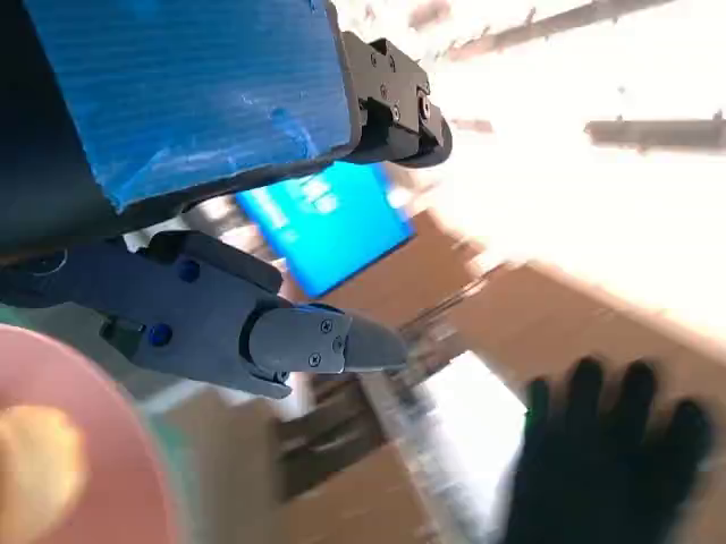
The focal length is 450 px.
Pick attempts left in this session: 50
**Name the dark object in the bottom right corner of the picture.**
A black gloved hand

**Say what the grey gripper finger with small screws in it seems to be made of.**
It seems to be made of hard plastic or metal.

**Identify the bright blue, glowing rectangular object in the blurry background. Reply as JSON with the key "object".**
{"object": "screen"}

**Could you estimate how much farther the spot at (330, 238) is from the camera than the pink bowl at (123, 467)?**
90.0 cm

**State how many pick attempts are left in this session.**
50 pick attempts

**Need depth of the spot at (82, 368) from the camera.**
30.6 cm

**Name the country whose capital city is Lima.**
Lima is the capital city of Peru.

